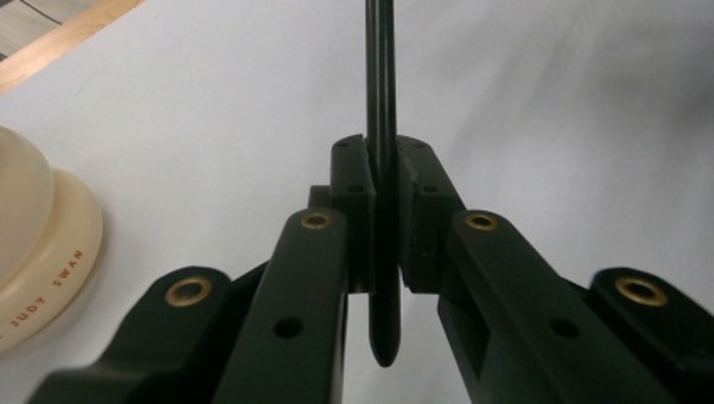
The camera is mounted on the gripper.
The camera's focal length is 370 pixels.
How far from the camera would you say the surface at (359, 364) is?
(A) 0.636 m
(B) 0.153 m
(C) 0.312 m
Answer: B
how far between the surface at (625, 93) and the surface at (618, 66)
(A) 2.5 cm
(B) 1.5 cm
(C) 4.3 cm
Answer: A
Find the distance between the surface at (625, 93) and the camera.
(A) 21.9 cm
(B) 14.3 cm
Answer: A
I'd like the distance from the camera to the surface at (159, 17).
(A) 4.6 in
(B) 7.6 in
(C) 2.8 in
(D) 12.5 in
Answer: D
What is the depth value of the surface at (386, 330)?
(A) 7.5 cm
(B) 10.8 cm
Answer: B
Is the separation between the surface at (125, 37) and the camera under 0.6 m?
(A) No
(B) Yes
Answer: B
